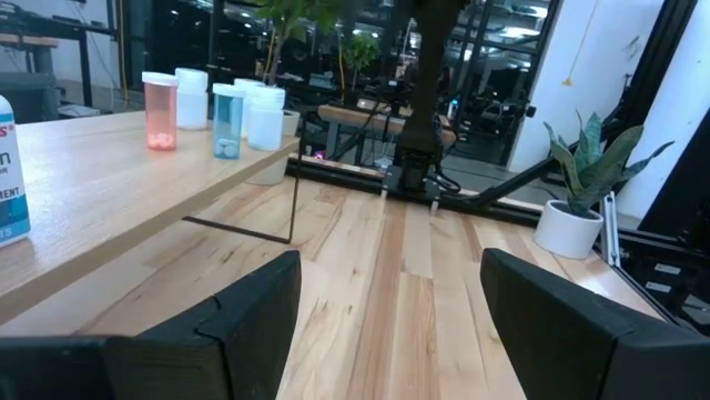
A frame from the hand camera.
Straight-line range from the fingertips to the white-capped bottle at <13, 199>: 15.7 cm.
